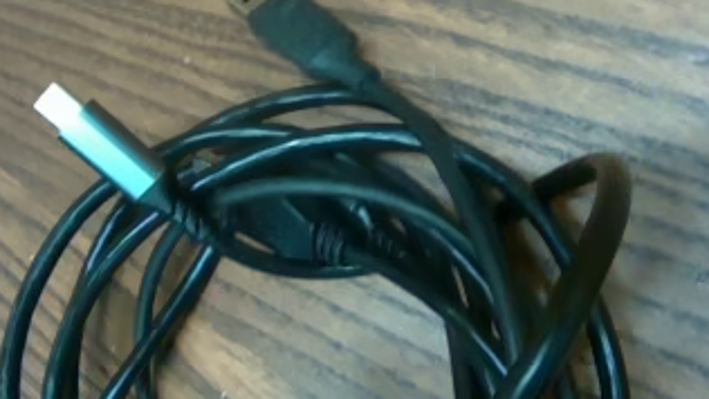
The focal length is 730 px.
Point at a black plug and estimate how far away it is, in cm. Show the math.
Location: (301, 30)
Opposite edges: (285, 58), (323, 7)
Apparent size = √((323 − 285)² + (58 − 7)²) = 64 px
Actual size ≈ 1.6 cm
Distance from the camera = focal length × actual size / apparent size = 730 × 1.6 / 64 = 18.2 cm
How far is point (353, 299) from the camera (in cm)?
16.8
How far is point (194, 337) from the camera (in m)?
0.182
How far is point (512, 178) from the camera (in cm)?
15.2
